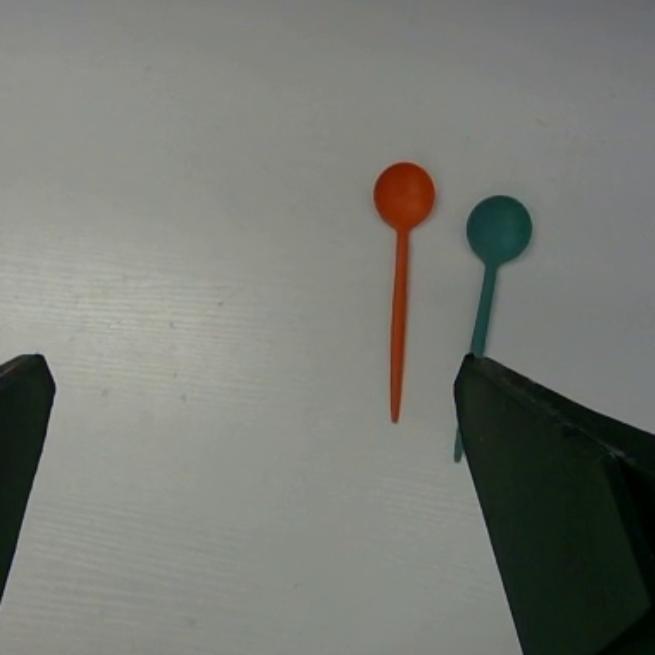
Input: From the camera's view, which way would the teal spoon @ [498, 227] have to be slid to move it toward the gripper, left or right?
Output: left
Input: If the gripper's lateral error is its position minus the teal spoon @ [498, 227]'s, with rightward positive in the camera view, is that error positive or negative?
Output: negative
